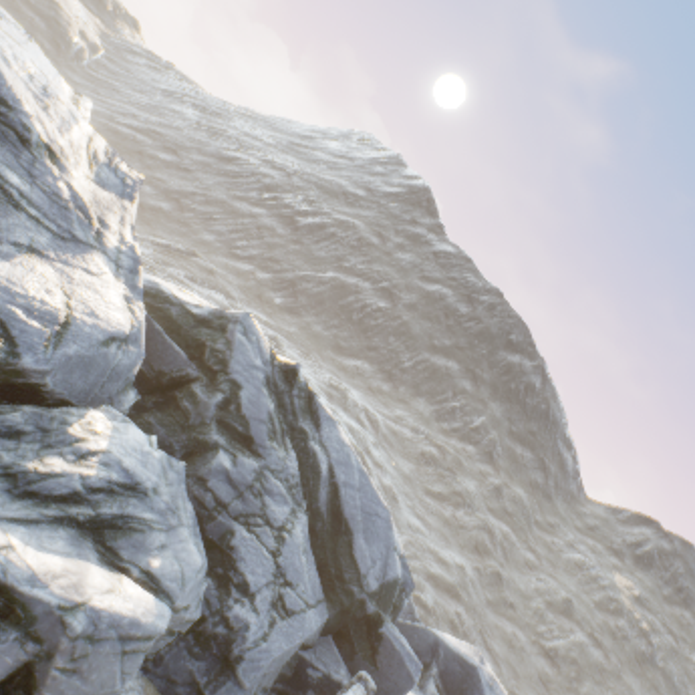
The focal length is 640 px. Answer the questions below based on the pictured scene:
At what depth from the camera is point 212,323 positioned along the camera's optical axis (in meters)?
24.6

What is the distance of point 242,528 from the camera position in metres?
20.0

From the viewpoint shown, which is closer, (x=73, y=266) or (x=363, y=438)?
(x=73, y=266)

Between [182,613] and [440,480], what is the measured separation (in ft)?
199

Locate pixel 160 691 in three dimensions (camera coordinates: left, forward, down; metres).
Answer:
(4.42, 17.77, 8.39)

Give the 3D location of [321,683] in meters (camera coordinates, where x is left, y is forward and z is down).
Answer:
(0.61, 21.91, 10.51)

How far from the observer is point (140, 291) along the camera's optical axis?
1889 centimetres

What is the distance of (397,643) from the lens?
23.7 meters

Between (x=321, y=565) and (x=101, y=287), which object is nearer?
(x=101, y=287)

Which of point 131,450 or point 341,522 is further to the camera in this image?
point 341,522

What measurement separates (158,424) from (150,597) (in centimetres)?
795

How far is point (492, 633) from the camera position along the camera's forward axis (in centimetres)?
5740

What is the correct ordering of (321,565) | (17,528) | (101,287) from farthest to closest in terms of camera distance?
1. (321,565)
2. (101,287)
3. (17,528)

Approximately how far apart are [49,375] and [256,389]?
9.13 meters

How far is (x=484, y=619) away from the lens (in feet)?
190

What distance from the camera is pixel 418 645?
98.5 ft

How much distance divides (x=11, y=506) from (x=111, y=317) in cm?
521

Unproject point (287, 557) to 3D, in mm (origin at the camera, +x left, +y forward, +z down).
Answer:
(1654, 20886, 6271)

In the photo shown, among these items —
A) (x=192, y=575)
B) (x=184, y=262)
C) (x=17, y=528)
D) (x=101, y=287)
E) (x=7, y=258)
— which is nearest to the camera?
(x=17, y=528)

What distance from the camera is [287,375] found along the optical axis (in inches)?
1006

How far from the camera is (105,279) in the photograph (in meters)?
17.8

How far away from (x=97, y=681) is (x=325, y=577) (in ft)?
36.2

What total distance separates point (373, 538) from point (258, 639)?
24.7 feet
